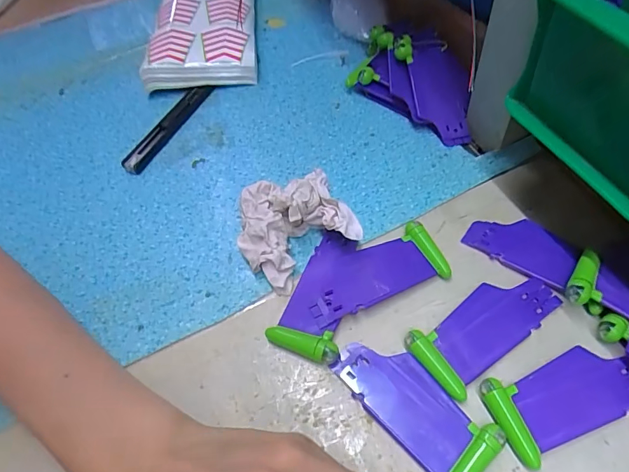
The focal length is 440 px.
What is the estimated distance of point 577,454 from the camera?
21.1 cm

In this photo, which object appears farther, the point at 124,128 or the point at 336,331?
the point at 124,128

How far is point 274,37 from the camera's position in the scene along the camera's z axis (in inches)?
17.50

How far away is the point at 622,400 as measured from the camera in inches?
8.65

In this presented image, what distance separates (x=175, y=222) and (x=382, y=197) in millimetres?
150

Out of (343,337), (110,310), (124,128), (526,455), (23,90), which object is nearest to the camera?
(526,455)

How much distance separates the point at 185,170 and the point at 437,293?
21.3 cm

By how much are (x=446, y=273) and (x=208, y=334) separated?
151 millimetres

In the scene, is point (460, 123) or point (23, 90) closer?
point (460, 123)

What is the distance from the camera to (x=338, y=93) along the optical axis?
0.386 metres

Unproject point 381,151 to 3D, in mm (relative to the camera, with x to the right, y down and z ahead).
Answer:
(53, -66, 340)

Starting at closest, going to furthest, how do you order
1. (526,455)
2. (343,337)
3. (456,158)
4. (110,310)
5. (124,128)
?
(526,455) < (343,337) < (110,310) < (456,158) < (124,128)

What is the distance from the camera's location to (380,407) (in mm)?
233

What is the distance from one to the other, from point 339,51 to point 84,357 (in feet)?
1.080

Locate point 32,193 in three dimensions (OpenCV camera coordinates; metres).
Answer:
(-0.216, -0.033, 0.349)

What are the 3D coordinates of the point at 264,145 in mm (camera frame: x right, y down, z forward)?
(-40, -72, 355)

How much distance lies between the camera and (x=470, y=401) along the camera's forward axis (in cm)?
22.9

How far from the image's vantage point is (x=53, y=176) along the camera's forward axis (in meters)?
0.357

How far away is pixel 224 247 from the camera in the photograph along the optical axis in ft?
0.991

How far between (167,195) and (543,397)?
280 mm

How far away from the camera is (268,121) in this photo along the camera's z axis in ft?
1.207

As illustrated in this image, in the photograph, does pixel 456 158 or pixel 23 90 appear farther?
pixel 23 90

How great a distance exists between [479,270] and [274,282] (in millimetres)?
131
